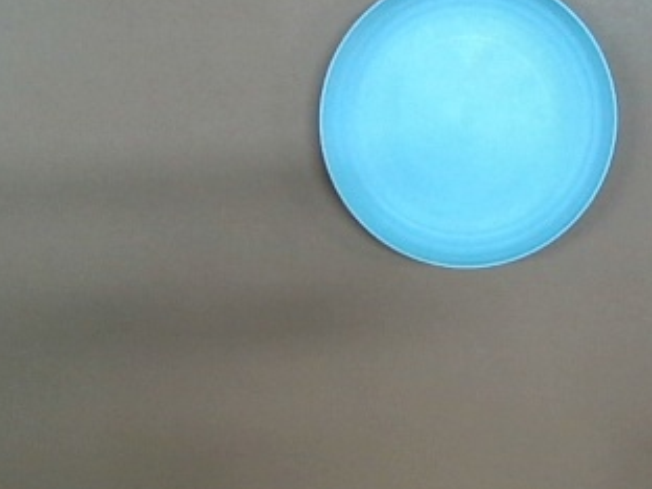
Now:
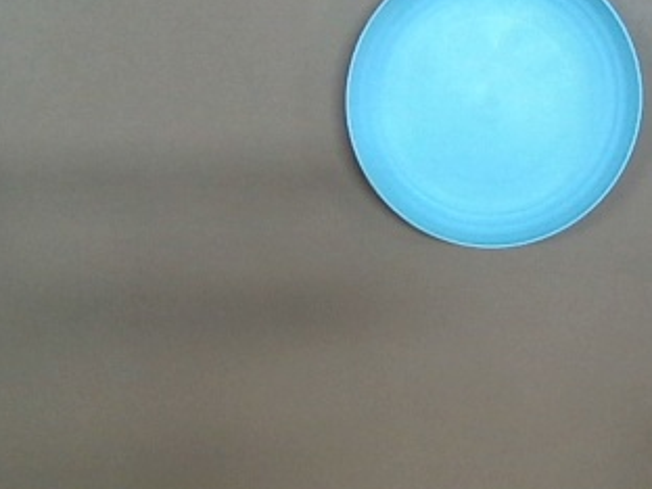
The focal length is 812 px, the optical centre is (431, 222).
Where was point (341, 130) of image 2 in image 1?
[316, 154]
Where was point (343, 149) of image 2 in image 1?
[319, 173]
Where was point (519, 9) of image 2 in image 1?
[490, 28]
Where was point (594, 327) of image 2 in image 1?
[578, 343]
